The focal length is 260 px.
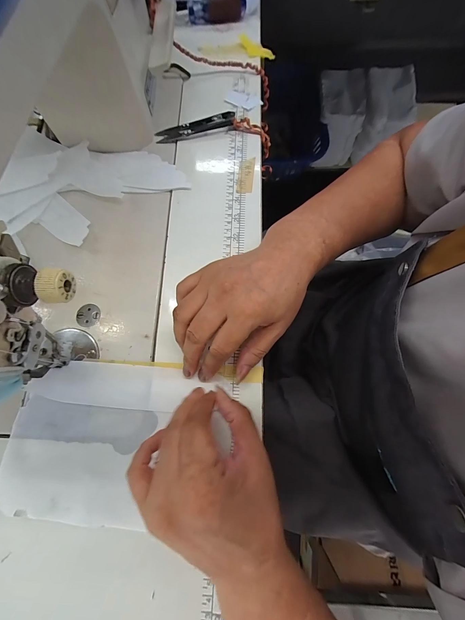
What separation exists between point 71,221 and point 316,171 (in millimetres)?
885

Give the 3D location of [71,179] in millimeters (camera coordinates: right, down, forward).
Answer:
(-188, -152, 303)

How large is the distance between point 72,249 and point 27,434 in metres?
0.185

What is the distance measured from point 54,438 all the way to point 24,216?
24.4cm

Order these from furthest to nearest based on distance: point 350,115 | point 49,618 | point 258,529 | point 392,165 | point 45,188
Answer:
point 350,115
point 45,188
point 392,165
point 49,618
point 258,529

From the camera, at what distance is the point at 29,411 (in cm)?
24.1

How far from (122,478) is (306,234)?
0.270 m

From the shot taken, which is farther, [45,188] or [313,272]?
[45,188]

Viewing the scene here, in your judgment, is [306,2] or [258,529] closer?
[258,529]

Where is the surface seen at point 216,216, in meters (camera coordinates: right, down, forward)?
(-0.018, -0.108, 0.302)

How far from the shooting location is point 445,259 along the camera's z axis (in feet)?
0.639

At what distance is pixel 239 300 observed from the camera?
203 millimetres

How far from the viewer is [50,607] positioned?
0.657 ft

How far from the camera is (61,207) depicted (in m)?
0.300

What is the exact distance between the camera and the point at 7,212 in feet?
0.969

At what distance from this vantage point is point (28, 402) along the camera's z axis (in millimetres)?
243

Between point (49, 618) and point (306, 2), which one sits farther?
point (306, 2)

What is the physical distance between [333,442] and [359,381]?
81 mm

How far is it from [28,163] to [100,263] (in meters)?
0.153

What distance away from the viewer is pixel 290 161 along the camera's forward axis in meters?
0.743

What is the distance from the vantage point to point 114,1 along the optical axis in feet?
0.722

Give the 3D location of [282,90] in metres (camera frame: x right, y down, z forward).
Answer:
(0.149, -0.660, 0.782)

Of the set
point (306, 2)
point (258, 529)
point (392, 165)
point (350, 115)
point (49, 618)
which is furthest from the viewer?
point (350, 115)
